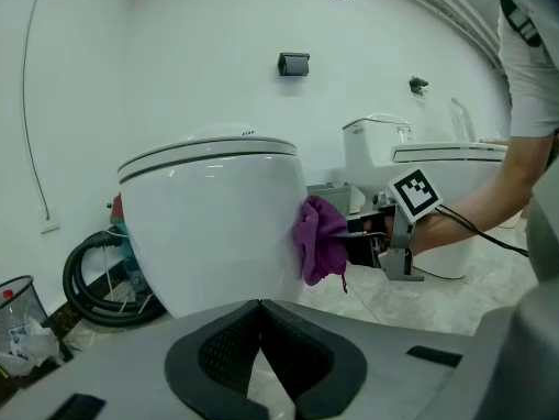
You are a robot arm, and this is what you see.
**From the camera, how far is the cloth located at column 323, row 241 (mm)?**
255

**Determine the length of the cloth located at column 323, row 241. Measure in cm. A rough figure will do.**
14

